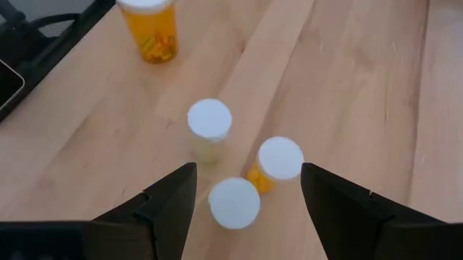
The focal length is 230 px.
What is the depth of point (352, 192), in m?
0.074
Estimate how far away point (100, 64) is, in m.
0.219
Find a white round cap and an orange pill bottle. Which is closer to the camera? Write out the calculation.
White round cap: pixel (210, 115), depth ≈ 14.0 cm
Orange pill bottle: pixel (148, 14), depth ≈ 17.1 cm
Depths: 14.0 < 17.1
Closer: white round cap
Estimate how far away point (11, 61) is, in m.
0.183
